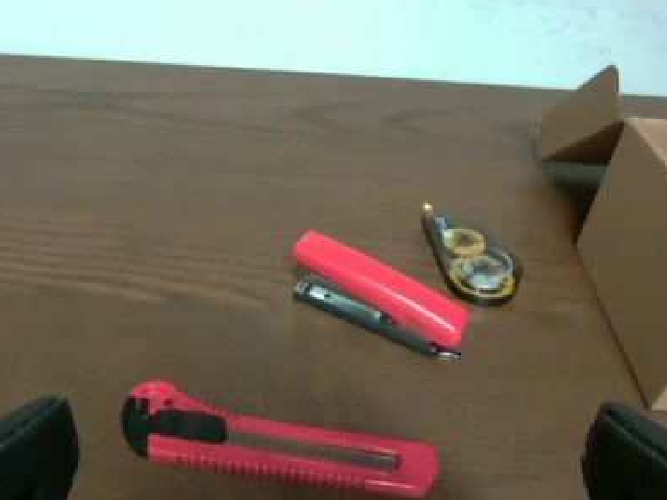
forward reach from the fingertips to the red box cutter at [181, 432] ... 11.2 cm.
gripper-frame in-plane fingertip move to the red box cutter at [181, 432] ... 6.5 cm to the left; 11.5 cm down.
